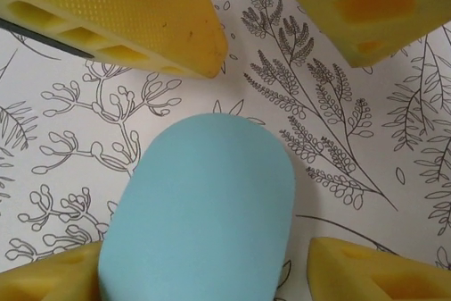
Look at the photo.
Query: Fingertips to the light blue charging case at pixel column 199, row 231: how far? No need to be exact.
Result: 0.02 m.
